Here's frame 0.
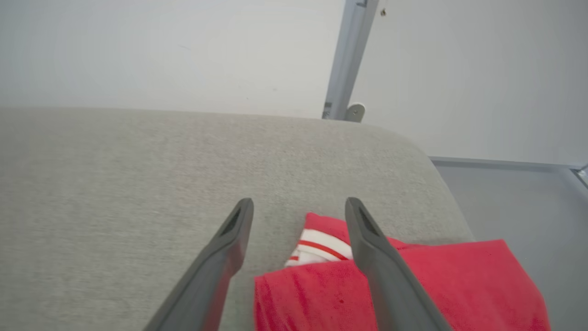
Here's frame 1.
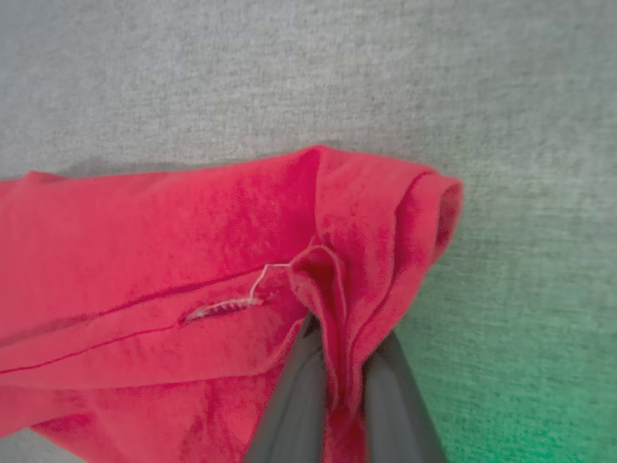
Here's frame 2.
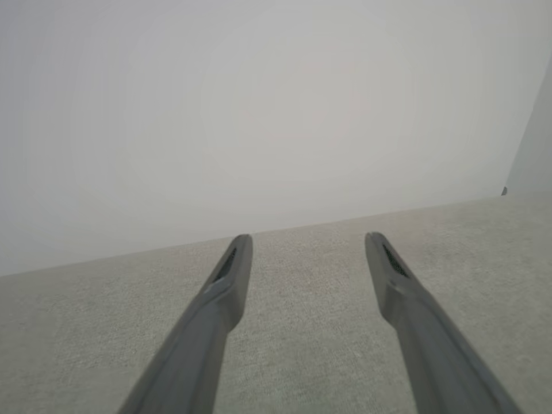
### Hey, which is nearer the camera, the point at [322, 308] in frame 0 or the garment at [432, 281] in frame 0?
The point at [322, 308] in frame 0.

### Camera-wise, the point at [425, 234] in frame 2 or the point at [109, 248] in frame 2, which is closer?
The point at [425, 234] in frame 2.

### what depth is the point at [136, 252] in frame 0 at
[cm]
17.9cm.

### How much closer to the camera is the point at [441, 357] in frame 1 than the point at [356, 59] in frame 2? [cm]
32.6cm.

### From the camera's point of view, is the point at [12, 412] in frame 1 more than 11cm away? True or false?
True.

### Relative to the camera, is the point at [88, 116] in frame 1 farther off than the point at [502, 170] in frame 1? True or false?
True.

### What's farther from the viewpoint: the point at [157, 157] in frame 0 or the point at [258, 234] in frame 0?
The point at [157, 157] in frame 0.

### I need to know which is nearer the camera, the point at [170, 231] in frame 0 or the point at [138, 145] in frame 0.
The point at [170, 231] in frame 0.

